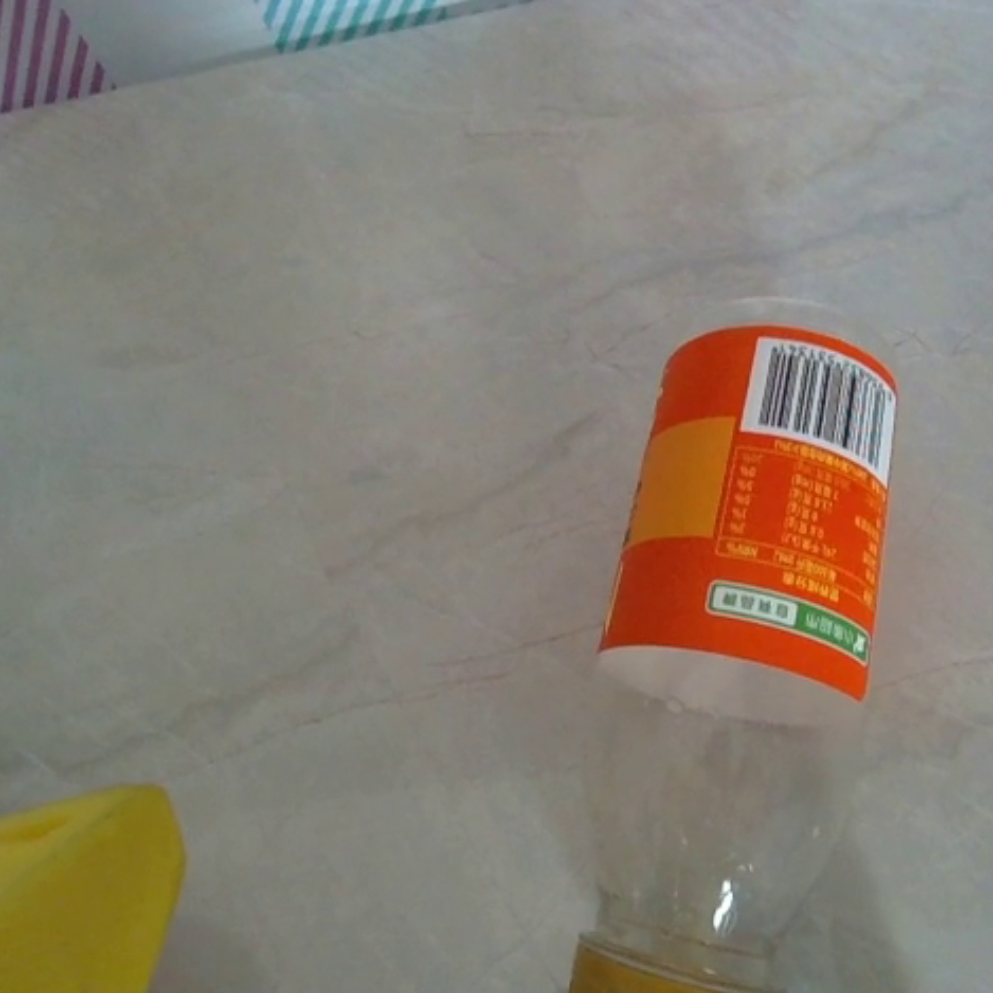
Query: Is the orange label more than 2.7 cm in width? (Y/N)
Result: Y
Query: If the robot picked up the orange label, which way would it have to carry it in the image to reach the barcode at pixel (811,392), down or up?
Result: up
